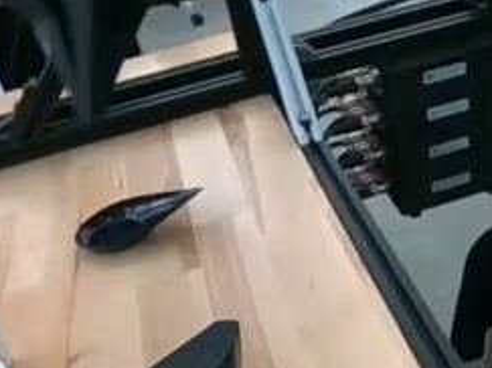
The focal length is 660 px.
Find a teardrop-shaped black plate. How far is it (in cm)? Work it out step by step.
Position in the image: (112, 231)
Edges: (80, 245), (196, 188)
Apparent span = √((196 - 80)² + (245 - 188)²) = 129 px
Real span ≈ 9.1 cm
Distance from the camera = focal length × real span / apparent span = 660 × 9.1 / 129 = 46.6 cm
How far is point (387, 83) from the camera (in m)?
0.64
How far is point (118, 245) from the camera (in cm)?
45.7
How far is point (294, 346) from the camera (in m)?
0.36
